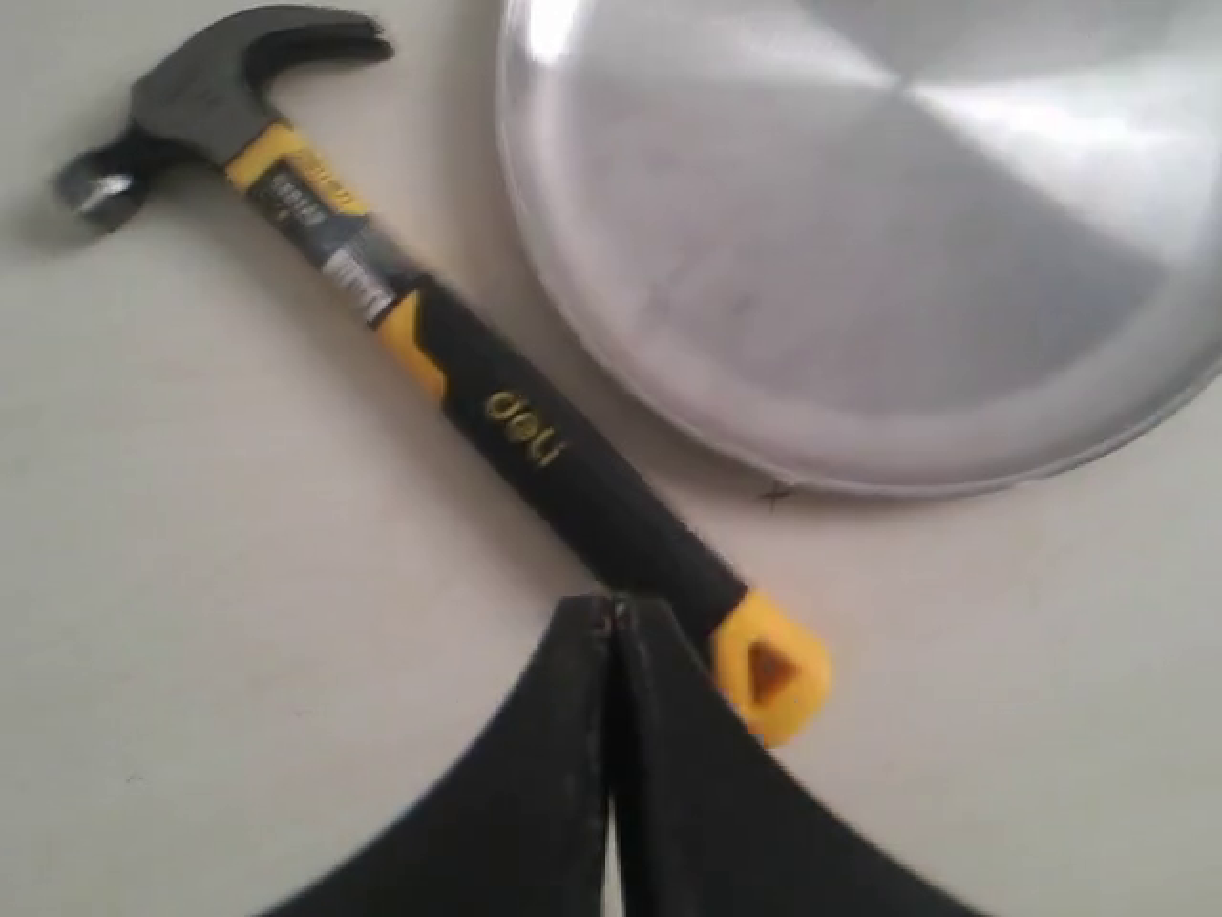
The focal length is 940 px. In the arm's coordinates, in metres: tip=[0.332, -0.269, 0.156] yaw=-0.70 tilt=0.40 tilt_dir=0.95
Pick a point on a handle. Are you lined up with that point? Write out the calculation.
Handle: pixel (480, 392)
Where the gripper would land: (629, 550)
Error right in the picture ≈ -0.043 m
Error up in the picture ≈ 0.045 m
Picture right, in the arm's axes = (cos(yaw), sin(yaw)) = (cos(-0.70), sin(-0.70)) = (0.765, -0.644)
Picture up, in the arm's axes = (-sin(yaw), cos(yaw)) = (0.644, 0.765)
Move = error right × picture right + error up × picture up = -0.043 × (0.765, -0.644) + 0.045 × (0.644, 0.765) = (-0.004, 0.062) m
Target = tip + move = (0.332, -0.269) + (-0.004, 0.062) = (0.328, -0.207) m
Distance to move = √((-0.004)² + 0.062²) = 0.062 m
Lined up (within 0.02 m)? 0.062 ≥ 0.02, so no
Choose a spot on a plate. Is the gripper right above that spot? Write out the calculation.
Plate: pixel (860, 230)
Where the gripper would land: (629, 550)
Error right in the picture ≈ 0.072 m
Error up in the picture ≈ 0.098 m
Picture right, in the arm's axes = (cos(yaw), sin(yaw)) = (cos(-0.70), sin(-0.70)) = (0.765, -0.644)
Picture up, in the arm's axes = (-sin(yaw), cos(yaw)) = (0.644, 0.765)
Move = error right × picture right + error up × picture up = 0.072 × (0.765, -0.644) + 0.098 × (0.644, 0.765) = (0.118, 0.029) m
Target = tip + move = (0.332, -0.269) + (0.118, 0.029) = (0.450, -0.240) m
Distance to move = √(0.118² + 0.029²) = 0.122 m
Lined up (within 0.02 m)? 0.122 ≥ 0.02, so no
